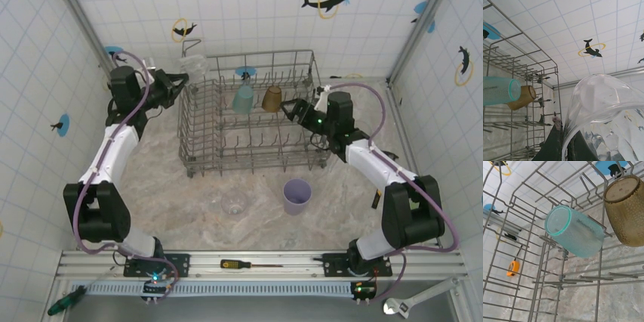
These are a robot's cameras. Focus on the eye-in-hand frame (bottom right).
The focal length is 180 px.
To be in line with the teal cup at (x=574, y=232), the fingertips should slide 1.8 centimeters to the right.
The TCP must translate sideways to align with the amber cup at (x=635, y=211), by 8.8 centimeters to the right.
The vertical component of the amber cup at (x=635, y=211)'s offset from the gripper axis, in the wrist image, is 2.1 centimeters up.
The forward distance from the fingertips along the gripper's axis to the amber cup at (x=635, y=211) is 14.6 centimeters.
